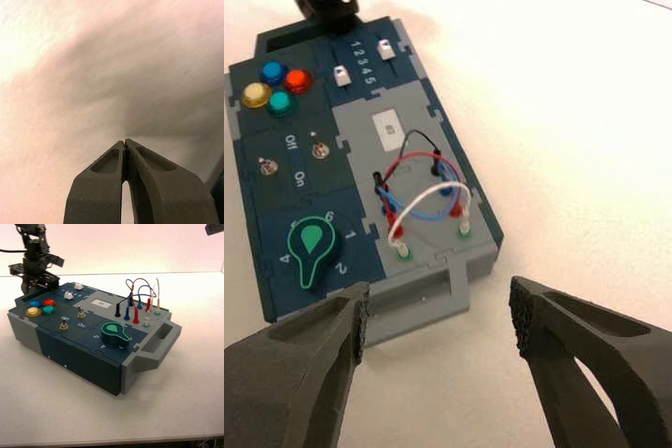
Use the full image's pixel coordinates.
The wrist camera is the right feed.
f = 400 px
Check: the point at (x=489, y=57) nearer than 20cm to camera?
[1] Yes [2] No
2
Need the camera-distance difference: the point at (x=581, y=167) minus the point at (x=358, y=330).
[1] 18.6cm [2] 35.1cm
2
Is the white label at (x=387, y=130) further away from the camera than the point at (x=525, y=122)?
[1] No [2] Yes
1
farther from camera: the point at (x=228, y=404) or the point at (x=480, y=260)?
[1] the point at (x=228, y=404) [2] the point at (x=480, y=260)
2
